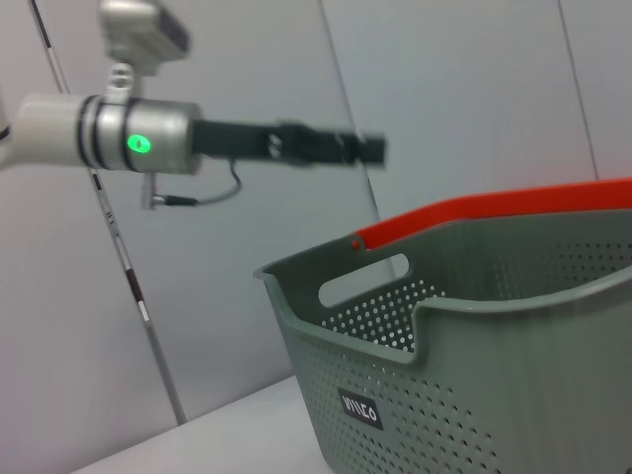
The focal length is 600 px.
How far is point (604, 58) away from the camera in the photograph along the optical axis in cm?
50.1

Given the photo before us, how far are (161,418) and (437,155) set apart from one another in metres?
0.482

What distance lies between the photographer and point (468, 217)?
631 millimetres

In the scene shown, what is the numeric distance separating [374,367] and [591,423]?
140 millimetres

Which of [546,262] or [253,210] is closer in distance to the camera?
[546,262]

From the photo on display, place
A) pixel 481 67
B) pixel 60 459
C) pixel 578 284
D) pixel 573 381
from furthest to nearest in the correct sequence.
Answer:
pixel 60 459 → pixel 481 67 → pixel 578 284 → pixel 573 381

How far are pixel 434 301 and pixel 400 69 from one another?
494 millimetres

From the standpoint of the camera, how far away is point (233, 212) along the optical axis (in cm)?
79.8

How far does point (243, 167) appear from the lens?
0.799 m

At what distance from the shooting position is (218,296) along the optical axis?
2.614 ft

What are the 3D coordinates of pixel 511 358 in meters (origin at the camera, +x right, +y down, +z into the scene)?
(0.087, 0.055, 0.276)

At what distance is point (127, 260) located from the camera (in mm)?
755

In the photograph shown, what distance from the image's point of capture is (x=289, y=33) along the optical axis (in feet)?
2.660

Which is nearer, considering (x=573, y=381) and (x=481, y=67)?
(x=573, y=381)

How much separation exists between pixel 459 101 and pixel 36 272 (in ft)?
1.742

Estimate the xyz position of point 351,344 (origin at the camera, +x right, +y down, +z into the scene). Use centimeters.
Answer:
(1.9, 6.8, 38.8)

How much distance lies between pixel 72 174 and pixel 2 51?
15.6 centimetres

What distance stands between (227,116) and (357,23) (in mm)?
206

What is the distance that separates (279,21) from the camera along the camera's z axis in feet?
2.641

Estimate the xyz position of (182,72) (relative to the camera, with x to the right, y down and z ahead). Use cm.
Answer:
(-17.8, -21.2, 76.4)

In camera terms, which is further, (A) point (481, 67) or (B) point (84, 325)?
(B) point (84, 325)

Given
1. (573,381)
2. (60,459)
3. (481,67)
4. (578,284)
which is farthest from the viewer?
(60,459)

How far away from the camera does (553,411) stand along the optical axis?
0.901 feet
